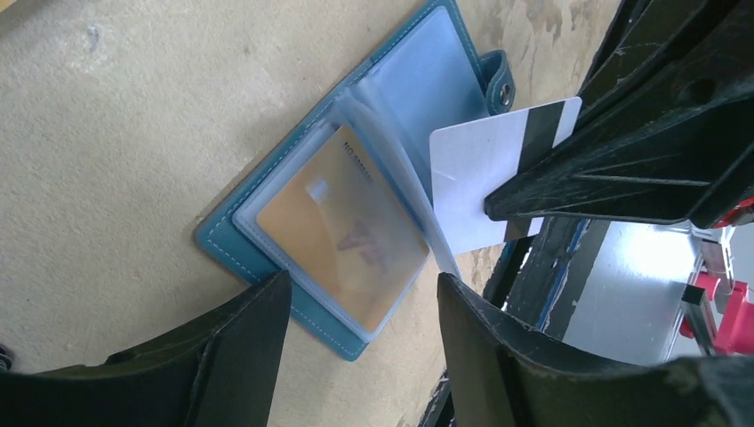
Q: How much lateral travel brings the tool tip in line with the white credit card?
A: 0.047 metres to the right
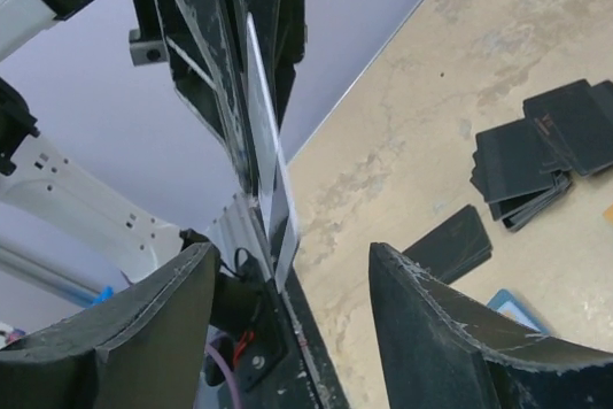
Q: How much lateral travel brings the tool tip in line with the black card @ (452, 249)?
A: 0.143 metres to the right
